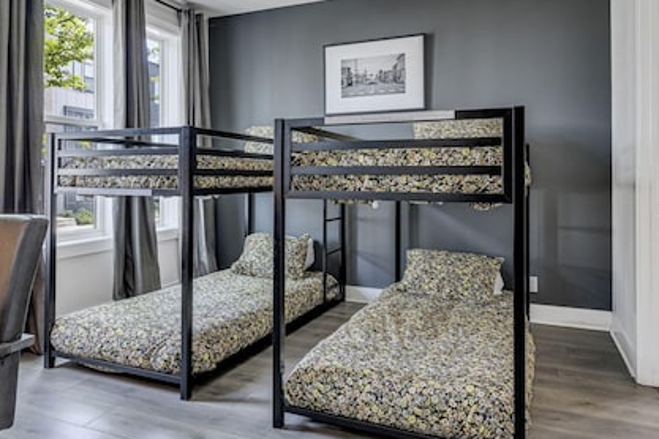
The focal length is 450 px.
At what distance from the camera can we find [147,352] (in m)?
2.54

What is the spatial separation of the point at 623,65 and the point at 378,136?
181 cm

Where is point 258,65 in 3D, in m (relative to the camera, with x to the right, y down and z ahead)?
(-0.67, -1.47, 4.19)

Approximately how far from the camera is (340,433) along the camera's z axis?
2.07m

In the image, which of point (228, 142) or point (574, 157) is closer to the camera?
point (574, 157)

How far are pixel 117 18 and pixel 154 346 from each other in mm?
2449

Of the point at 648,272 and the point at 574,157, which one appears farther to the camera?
the point at 574,157

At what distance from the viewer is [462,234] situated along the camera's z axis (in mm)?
3547

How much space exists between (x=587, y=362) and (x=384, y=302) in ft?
4.03

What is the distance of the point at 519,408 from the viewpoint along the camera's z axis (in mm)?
1719

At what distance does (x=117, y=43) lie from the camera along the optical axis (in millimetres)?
3390

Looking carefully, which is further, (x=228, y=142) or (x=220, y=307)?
(x=228, y=142)

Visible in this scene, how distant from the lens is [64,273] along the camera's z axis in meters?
3.30

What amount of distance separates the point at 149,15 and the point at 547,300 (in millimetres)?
3911

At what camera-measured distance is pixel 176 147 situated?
245 centimetres

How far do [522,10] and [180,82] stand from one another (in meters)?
2.96

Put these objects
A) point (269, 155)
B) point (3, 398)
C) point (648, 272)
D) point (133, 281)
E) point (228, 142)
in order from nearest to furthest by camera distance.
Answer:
point (3, 398), point (648, 272), point (269, 155), point (133, 281), point (228, 142)

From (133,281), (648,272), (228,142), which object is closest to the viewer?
(648,272)

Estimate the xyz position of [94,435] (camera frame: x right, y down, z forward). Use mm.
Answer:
(-998, 906, 2086)

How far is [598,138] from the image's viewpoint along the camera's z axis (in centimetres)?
307

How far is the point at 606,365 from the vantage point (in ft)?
8.56

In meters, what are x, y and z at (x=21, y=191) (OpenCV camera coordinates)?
(-1.88, -0.18, 2.86)

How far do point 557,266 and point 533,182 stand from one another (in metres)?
0.63
